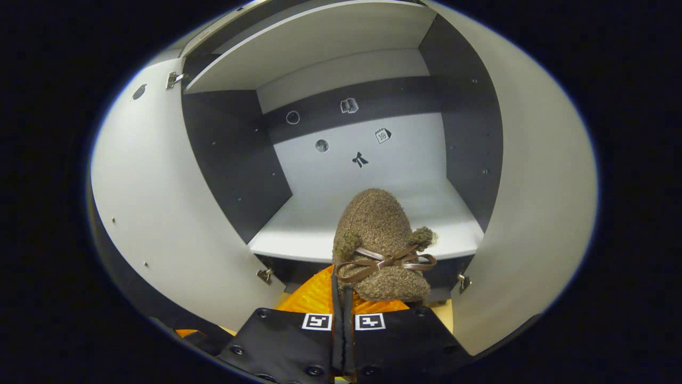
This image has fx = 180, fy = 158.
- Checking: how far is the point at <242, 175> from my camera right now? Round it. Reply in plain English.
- Along the camera's viewing axis, the point at <242, 175> is 37 cm out.
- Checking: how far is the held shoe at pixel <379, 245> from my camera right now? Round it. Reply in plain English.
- Along the camera's viewing axis, the held shoe at pixel <379, 245> is 12 cm out.
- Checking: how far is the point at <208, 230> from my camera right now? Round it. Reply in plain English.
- Along the camera's viewing axis, the point at <208, 230> is 25 cm out.
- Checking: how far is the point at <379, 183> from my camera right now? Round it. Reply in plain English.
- Along the camera's viewing axis, the point at <379, 183> is 49 cm out.
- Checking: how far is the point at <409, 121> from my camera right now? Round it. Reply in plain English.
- Along the camera's viewing axis, the point at <409, 121> is 38 cm out.
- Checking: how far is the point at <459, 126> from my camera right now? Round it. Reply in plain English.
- Along the camera's viewing axis, the point at <459, 126> is 25 cm out.
